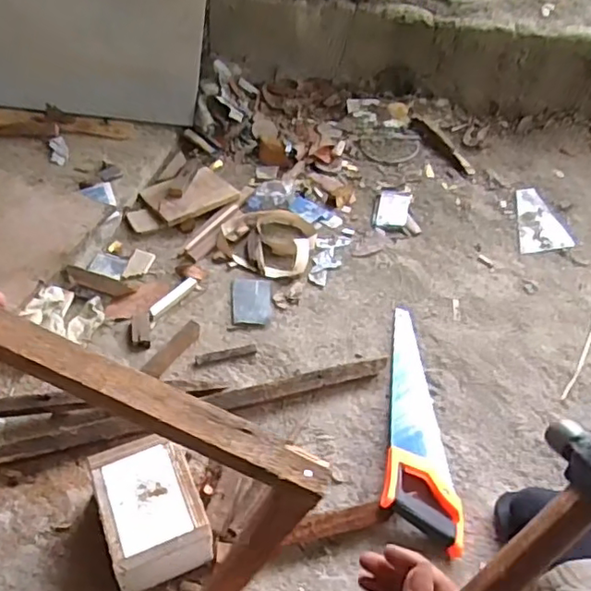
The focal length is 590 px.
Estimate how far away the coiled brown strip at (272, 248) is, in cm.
120.4
